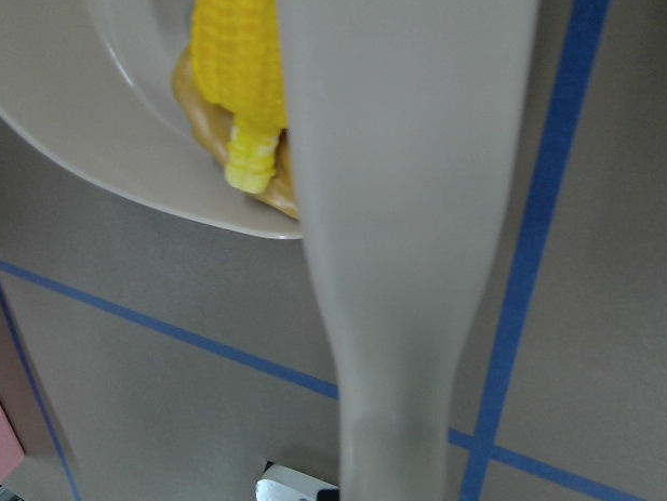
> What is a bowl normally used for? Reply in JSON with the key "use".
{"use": "holding food or other items"}
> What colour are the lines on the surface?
Blue
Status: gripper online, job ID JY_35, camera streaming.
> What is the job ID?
The job ID is JY_35.
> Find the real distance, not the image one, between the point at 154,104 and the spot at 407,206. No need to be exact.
About 7 inches
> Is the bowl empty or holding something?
Holding something
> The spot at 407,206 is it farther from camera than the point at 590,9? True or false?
False
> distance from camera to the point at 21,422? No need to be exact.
About 21 inches
